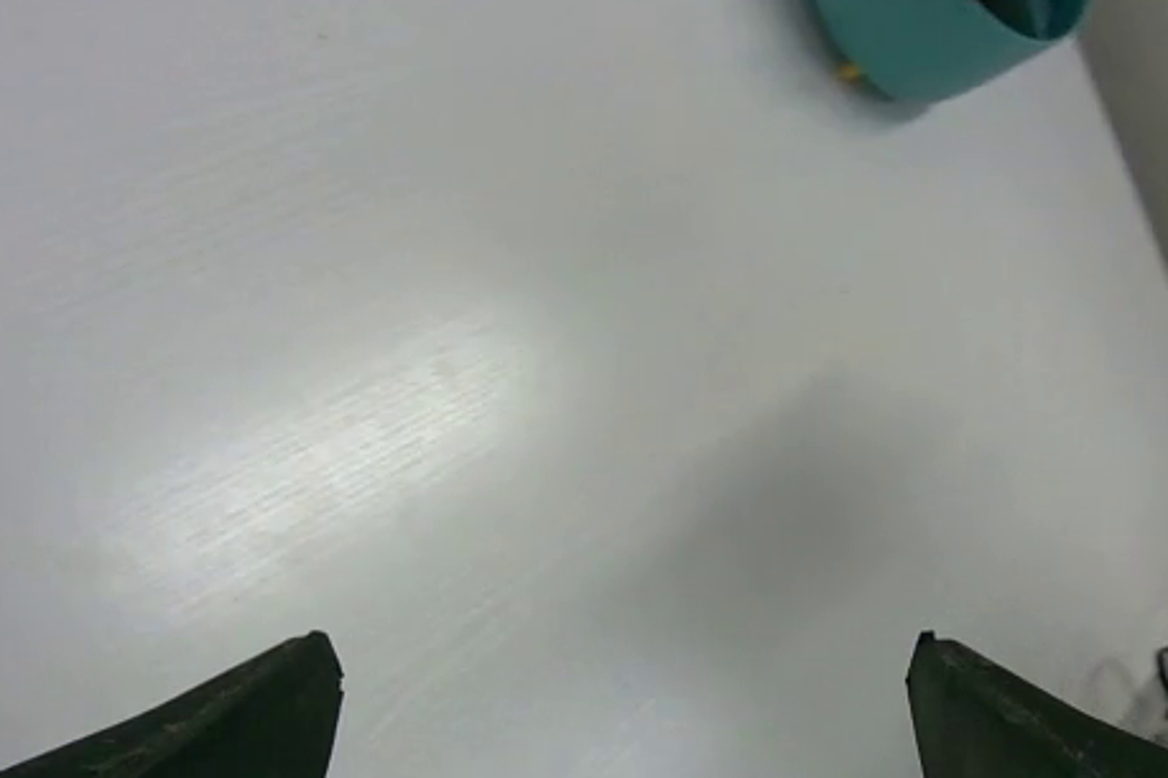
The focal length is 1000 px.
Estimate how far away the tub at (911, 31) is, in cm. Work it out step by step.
Real size ≈ 15.0 cm
Opposite edges: (814, 15), (1082, 15)
Size in the image = 1082 - 814 = 268 px
Distance = focal length * real size / size in the image = 1000 * 15.0 / 268 = 56.0 cm
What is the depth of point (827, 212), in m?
0.540
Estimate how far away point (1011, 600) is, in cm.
59.9
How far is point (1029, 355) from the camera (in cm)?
63.2
